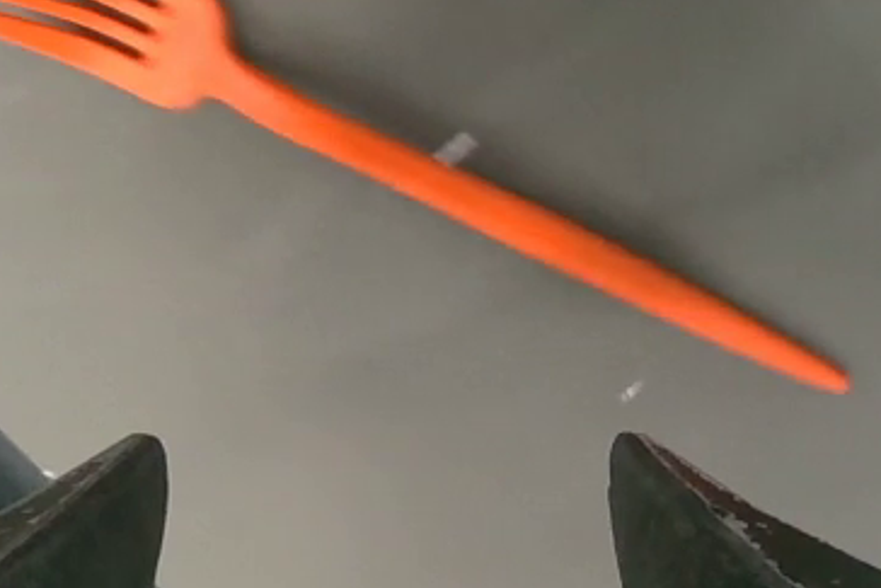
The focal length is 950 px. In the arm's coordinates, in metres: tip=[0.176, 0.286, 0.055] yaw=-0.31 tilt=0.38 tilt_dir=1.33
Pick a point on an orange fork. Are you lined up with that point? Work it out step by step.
Orange fork: pixel (158, 39)
Where the gripper would land: (394, 321)
Offset right in the picture ≈ -0.040 m
Offset up in the picture ≈ 0.055 m
Picture right, in the arm's axes = (cos(yaw), sin(yaw)) = (cos(-0.31), sin(-0.31)) = (0.952, -0.305)
Picture up, in the arm's axes = (-sin(yaw), cos(yaw)) = (0.305, 0.952)
Move = offset right * picture right + offset up * picture up = -0.040 * (0.952, -0.305) + 0.055 * (0.305, 0.952) = (-0.021, 0.065) m
Goal = tip + move = (0.176, 0.286) + (-0.021, 0.065) = (0.155, 0.351) m
Length of the move = sqrt((-0.021)^2 + 0.065^2) = 0.068 m
Lined up (within 0.02 m)? 0.068 >= 0.02, so no
